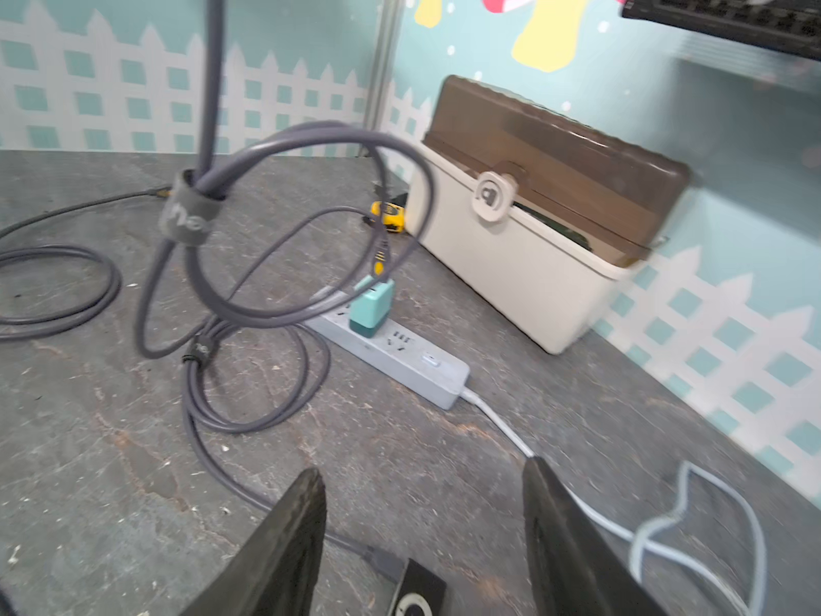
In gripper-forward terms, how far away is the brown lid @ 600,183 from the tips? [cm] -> ~29.7 cm
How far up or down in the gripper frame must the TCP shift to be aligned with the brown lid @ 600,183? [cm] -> 3.0 cm up
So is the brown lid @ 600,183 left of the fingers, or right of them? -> right
